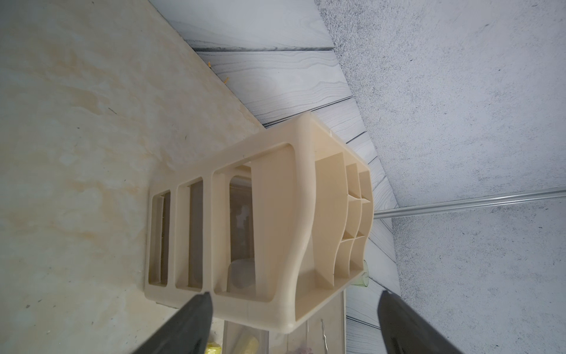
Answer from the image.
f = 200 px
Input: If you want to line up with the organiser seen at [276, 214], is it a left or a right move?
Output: left
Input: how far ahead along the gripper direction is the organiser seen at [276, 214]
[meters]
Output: 0.08
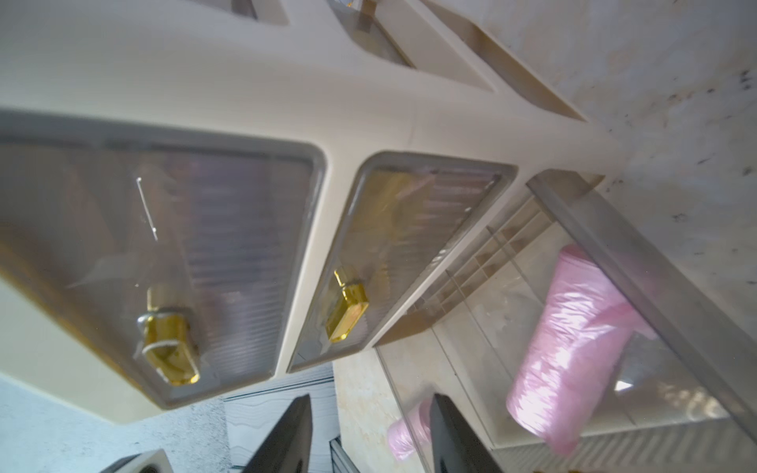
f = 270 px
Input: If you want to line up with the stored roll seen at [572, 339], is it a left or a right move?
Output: right
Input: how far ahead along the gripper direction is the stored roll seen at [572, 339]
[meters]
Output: 0.03
